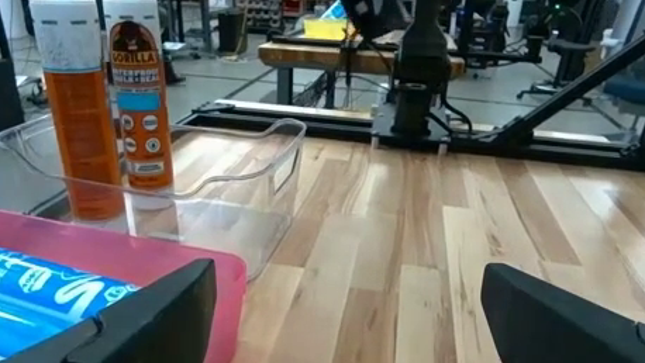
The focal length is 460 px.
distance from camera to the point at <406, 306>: 15.1 in.
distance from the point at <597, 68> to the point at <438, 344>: 21.2 in.
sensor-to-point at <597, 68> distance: 26.4 in.
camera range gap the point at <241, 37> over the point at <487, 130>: 150.5 in.
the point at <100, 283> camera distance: 12.5 in.
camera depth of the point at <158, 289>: 3.3 in.
